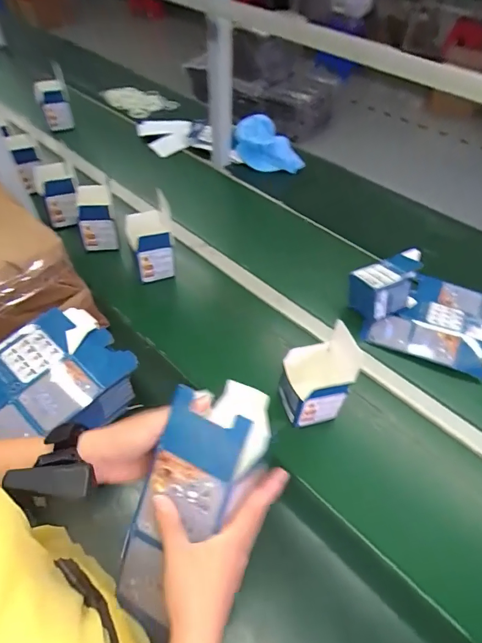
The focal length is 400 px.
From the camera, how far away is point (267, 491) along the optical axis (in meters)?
0.37

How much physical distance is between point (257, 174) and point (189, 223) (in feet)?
0.86

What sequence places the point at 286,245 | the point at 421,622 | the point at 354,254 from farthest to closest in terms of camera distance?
the point at 286,245 → the point at 354,254 → the point at 421,622

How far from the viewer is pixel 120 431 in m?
0.37

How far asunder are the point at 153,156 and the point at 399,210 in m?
0.75

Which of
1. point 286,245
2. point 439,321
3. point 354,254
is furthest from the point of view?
point 286,245

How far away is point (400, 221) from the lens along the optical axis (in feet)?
3.88

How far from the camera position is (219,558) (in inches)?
13.37

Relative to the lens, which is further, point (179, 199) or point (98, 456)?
point (179, 199)

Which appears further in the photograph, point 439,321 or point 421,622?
point 439,321

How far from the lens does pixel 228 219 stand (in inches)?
48.79

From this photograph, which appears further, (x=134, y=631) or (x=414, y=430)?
(x=414, y=430)

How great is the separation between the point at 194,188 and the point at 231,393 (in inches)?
35.56

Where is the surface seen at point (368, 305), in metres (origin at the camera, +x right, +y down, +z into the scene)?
(0.254, -0.031, 0.796)

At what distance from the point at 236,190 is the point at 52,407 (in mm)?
842

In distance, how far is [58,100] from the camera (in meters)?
1.15

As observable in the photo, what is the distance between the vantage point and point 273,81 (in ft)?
7.58

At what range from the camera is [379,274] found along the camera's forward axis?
2.616 feet

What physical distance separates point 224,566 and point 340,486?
23.87 inches

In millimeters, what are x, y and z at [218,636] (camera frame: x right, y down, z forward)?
(-18, 254, 322)

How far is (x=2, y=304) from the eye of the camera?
59.4 centimetres

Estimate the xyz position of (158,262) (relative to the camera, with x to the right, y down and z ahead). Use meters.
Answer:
(-0.175, -0.126, 0.848)

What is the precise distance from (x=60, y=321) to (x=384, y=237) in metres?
0.99
